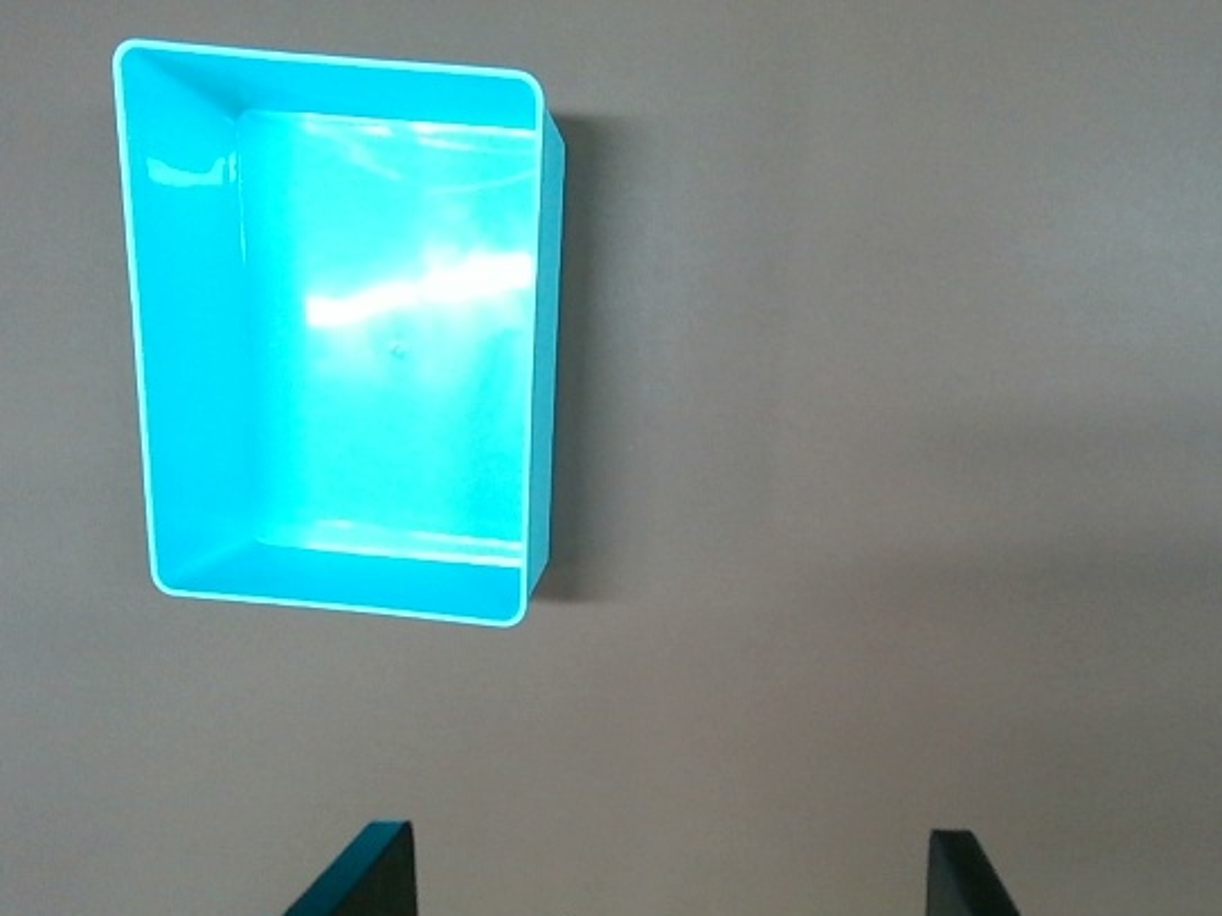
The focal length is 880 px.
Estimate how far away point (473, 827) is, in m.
0.697
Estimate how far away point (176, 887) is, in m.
0.721
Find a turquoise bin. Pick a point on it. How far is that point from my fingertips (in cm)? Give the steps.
Where the fingertips would meet: at (672, 879), depth ≈ 16.4 cm
Turquoise bin: at (343, 223), depth ≈ 58.9 cm
Ahead = object depth - fingertip depth = 58.9 - 16.4 = 42.5 cm
Right of the fingertips ≈ -25.1 cm
Down from the fingertips ≈ -28.4 cm
Distance = √(ahead² + right² + down²) = √(42.5² + (-25.1)² + (-28.4)²) = 56.9 cm
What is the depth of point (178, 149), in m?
0.528
